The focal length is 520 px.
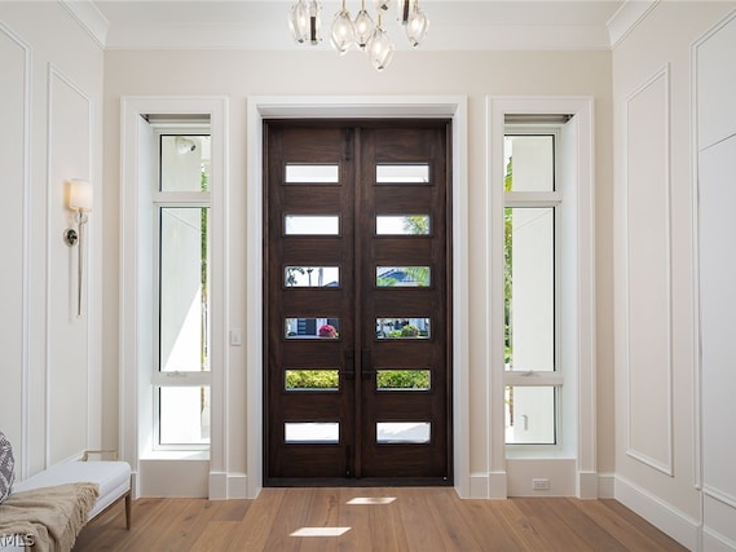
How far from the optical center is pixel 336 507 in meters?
3.41

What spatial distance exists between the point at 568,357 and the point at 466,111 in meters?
1.92

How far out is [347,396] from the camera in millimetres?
3900

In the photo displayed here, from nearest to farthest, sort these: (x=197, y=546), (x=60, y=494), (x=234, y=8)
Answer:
(x=60, y=494) → (x=197, y=546) → (x=234, y=8)

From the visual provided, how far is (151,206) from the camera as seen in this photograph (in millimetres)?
3808

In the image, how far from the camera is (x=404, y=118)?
3.84m

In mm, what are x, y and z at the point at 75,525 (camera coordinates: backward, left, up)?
(-2364, 1346, -1149)

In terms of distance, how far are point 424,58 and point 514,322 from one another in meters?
2.03

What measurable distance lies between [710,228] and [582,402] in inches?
58.7

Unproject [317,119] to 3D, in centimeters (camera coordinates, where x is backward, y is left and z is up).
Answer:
(-387, 38, 117)

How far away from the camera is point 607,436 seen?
12.1ft

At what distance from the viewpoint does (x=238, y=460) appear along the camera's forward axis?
11.8 ft

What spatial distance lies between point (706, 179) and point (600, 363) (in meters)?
1.47

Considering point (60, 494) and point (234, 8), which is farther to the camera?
point (234, 8)

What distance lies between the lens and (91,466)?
291 cm

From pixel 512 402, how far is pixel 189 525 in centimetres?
236

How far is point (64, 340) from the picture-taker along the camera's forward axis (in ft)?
10.2

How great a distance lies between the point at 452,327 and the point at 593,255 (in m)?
1.11

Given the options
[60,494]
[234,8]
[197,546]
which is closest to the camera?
[60,494]

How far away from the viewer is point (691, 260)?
290cm

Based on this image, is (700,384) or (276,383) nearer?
(700,384)

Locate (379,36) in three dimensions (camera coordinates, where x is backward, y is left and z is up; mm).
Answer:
(-2132, -47, 981)
